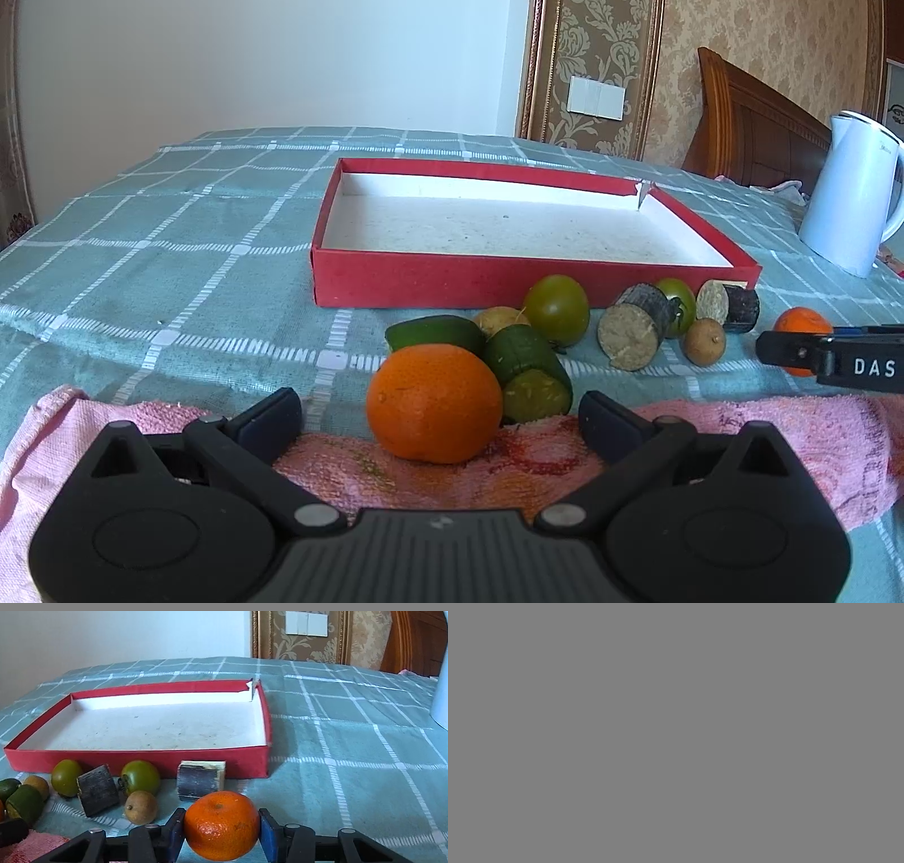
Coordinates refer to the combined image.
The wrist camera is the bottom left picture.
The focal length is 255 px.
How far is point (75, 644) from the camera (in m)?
0.826
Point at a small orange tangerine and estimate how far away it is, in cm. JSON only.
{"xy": [222, 825], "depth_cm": 11.6}
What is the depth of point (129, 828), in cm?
18.2
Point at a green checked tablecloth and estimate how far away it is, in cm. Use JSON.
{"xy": [359, 744], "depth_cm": 27.7}
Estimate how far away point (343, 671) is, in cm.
55.4
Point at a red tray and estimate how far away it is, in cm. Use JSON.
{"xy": [144, 755], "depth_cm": 21.5}
